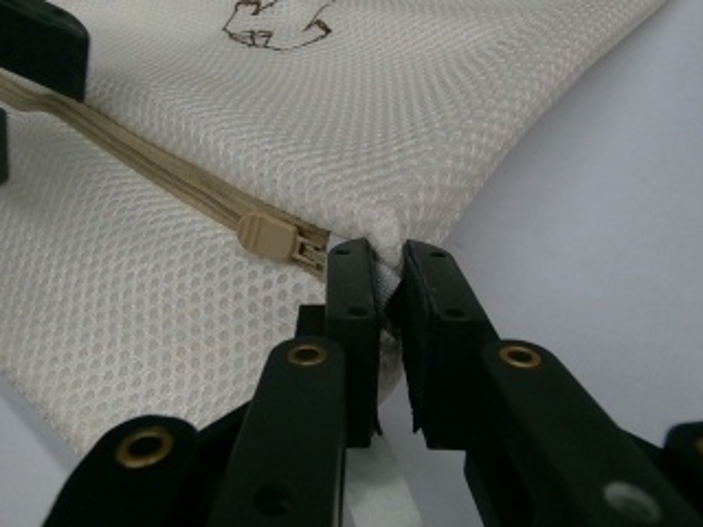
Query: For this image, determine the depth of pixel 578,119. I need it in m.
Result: 0.187 m
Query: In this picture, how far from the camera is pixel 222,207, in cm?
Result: 14.3 cm
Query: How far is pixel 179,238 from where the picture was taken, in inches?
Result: 5.5 in
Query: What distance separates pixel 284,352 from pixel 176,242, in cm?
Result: 8.2 cm
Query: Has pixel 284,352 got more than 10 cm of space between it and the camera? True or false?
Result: False
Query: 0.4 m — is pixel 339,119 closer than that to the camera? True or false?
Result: True
